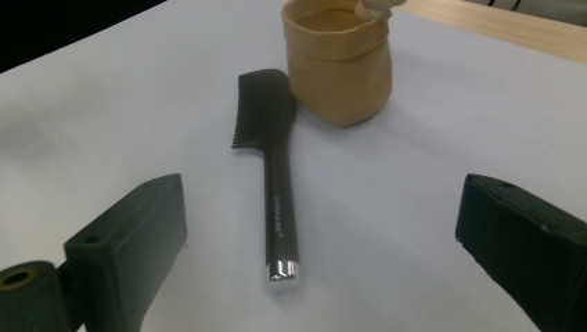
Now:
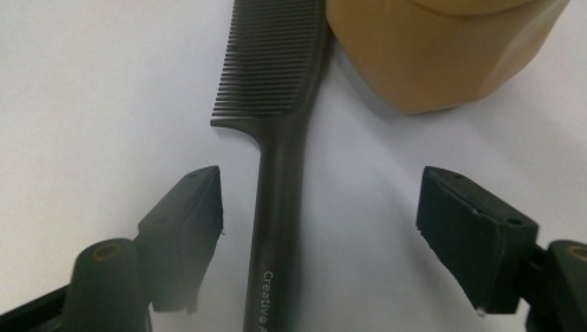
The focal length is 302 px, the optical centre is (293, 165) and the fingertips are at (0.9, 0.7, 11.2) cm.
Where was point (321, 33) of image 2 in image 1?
[289, 98]
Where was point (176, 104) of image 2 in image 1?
[208, 144]
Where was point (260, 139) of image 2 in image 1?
[262, 148]
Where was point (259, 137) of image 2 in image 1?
[261, 147]
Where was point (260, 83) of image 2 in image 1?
[259, 122]
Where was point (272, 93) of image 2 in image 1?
[266, 125]
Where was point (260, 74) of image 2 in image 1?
[258, 118]
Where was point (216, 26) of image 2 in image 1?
[228, 107]
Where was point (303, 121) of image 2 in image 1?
[286, 135]
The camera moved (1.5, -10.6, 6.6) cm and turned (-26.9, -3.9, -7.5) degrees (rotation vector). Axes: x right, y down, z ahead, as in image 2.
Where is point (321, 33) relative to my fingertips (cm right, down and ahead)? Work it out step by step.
Match in image 1: (289, 98)
Lens distortion: small
With the camera's turn undone = (289, 98) rotated by (26.9, 3.9, 7.5) degrees = (334, -82)
Disparity in y = -82 - 33 = -115 px
Pixels from centre = -82 - 165 = -247 px
Depth = (focal length * move down - pixels from centre * move ahead) / disparity = (302 * (-10.6) - (-247) * 6.6) / (-115) = (-3201.2 - (-1630.2)) / (-115) = -1571 / (-115) = 13.7 cm
Right of the camera = (x - centre x) * depth / focal length = (321 - 293) * 13.7 / 302 = 1.3 cm
Down from the camera = (y - centre y) * depth / focal length = (33 - 165) * 13.7 / 302 = -6.0 cm
Offset = (right, down, depth) - fingertips = (1.3, -6.0, 13.7) - (0.9, 0.7, 11.2) = (0.4, -6.7, 2.5) cm
Between the fingers? no
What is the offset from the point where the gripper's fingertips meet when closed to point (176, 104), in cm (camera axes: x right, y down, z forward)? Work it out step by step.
Match in image 1: (208, 144)
Lens distortion: small
With the camera's turn undone = (208, 144) rotated by (26.9, 3.9, 7.5) degrees = (232, -26)
Disparity in y = -26 - 104 = -130 px
Pixels from centre = -26 - 165 = -191 px
Depth = (focal length * move down - pixels from centre * move ahead) / disparity = (302 * (-10.6) - (-191) * 6.6) / (-130) = (-3201.2 - (-1260.6)) / (-130) = -1940.6 / (-130) = 14.9 cm
Right of the camera = (x - centre x) * depth / focal length = (176 - 293) * 14.9 / 302 = -5.8 cm
Down from the camera = (y - centre y) * depth / focal length = (104 - 165) * 14.9 / 302 = -3.0 cm
Offset = (right, down, depth) - fingertips = (-5.8, -3.0, 14.9) - (0.9, 0.7, 11.2) = (-6.7, -3.7, 3.7) cm
Between the fingers? no
